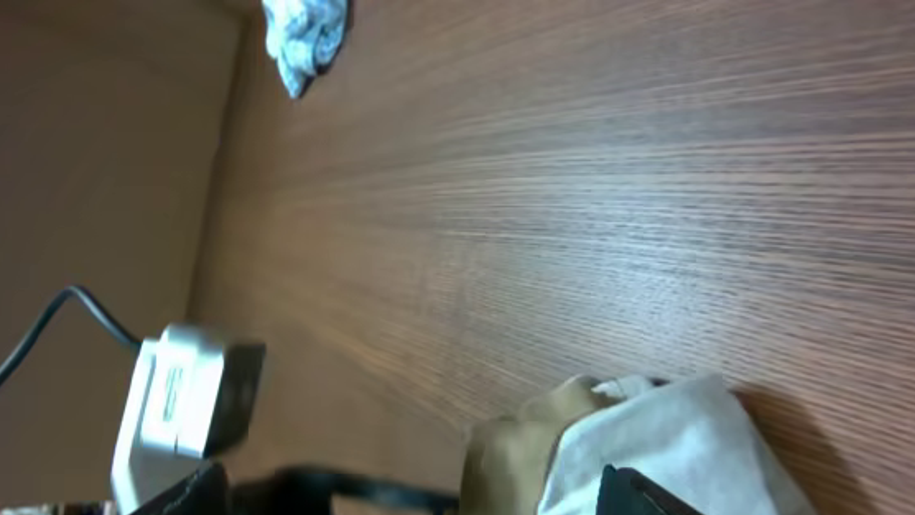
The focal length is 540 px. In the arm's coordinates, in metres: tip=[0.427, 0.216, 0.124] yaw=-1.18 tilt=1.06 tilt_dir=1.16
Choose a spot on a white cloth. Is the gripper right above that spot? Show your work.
White cloth: pixel (680, 433)
Spot straight below the gripper: (684, 468)
Gap right in the image ~ -0.001 m
Gap up in the image ~ 0.010 m
Image right, in the arm's axes = (cos(yaw), sin(yaw)) = (cos(-1.18), sin(-1.18)) = (0.381, -0.925)
Image up, in the arm's axes = (-sin(yaw), cos(yaw)) = (0.925, 0.381)
Move = gap right * image right + gap up * image up = -0.001 * (0.381, -0.925) + 0.010 * (0.925, 0.381) = (0.009, 0.005) m
New position = tip + move = (0.427, 0.216) + (0.009, 0.005) = (0.436, 0.221) m
Distance to move = sqrt(0.009**2 + 0.005**2) = 0.010 m
Lined up (within 0.02 m)? 0.010 < 0.02, so yes
